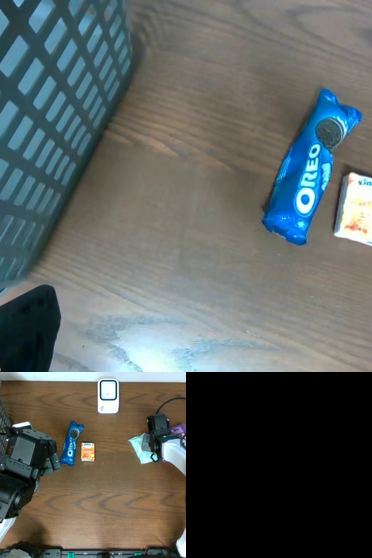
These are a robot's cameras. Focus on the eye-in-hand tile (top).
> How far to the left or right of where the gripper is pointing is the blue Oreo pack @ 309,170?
right: 4.2 in
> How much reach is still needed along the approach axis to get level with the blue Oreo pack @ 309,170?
11.2 in
